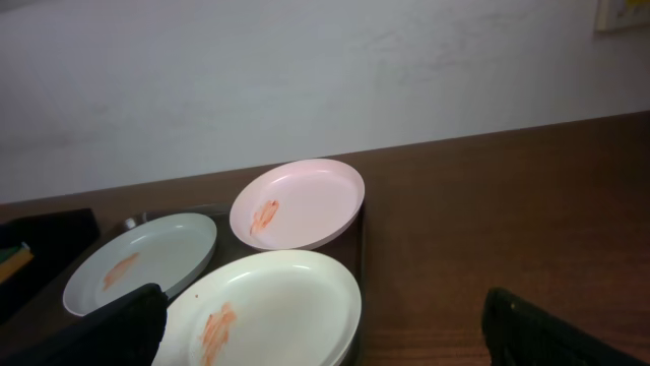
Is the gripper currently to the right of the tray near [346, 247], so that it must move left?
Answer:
no
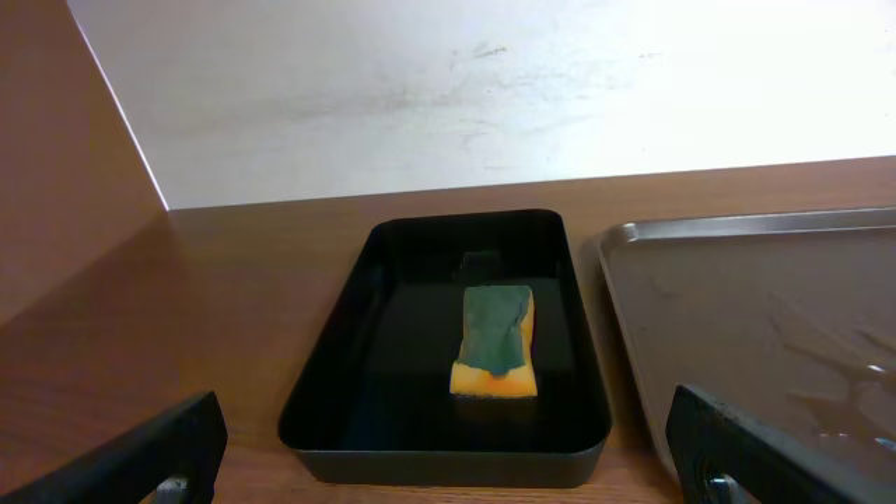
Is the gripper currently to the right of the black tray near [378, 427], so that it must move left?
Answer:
yes
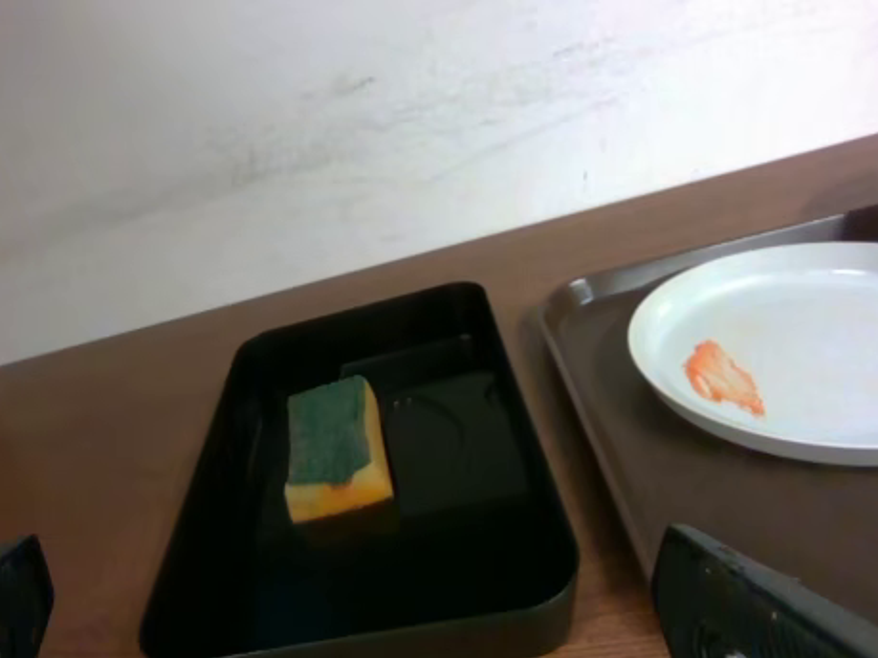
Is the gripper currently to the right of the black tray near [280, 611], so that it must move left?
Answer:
yes
